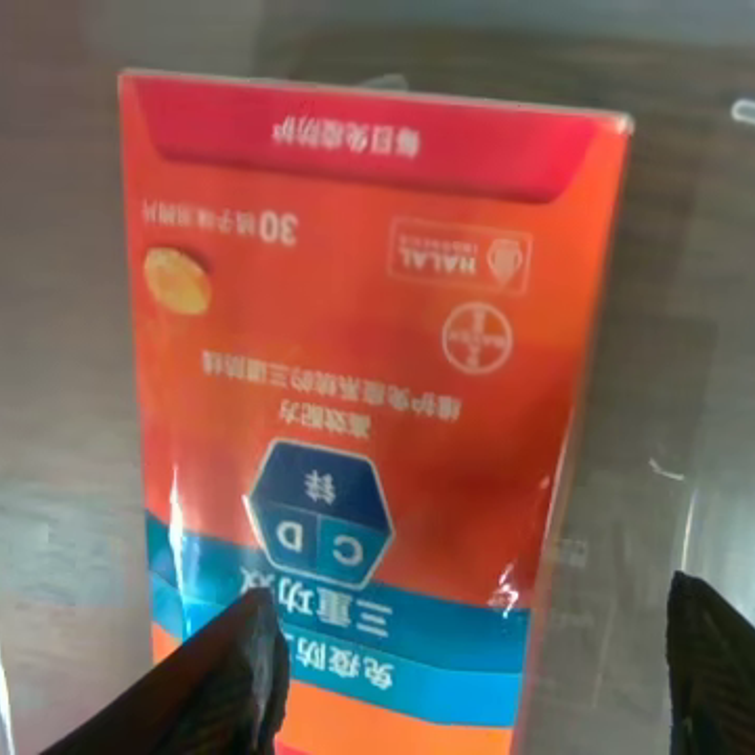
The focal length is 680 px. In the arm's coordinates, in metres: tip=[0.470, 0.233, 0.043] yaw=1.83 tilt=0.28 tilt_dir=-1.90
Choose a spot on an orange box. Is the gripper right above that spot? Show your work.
Orange box: pixel (370, 227)
Spot straight below the gripper: (454, 596)
Error right in the picture ≈ -0.013 m
Error up in the picture ≈ 0.054 m
Picture right, in the arm's axes = (cos(yaw), sin(yaw)) = (cos(1.83), sin(1.83)) = (-0.256, 0.967)
Picture up, in the arm's axes = (-sin(yaw), cos(yaw)) = (-0.967, -0.256)
Move = error right × picture right + error up × picture up = -0.013 × (-0.256, 0.967) + 0.054 × (-0.967, -0.256) = (-0.049, -0.026) m
New position = tip + move = (0.470, 0.233) + (-0.049, -0.026) = (0.421, 0.207) m
Distance to move = √((-0.049)² + (-0.026)²) = 0.055 m
Lined up (within 0.02 m)? 0.055 ≥ 0.02, so no
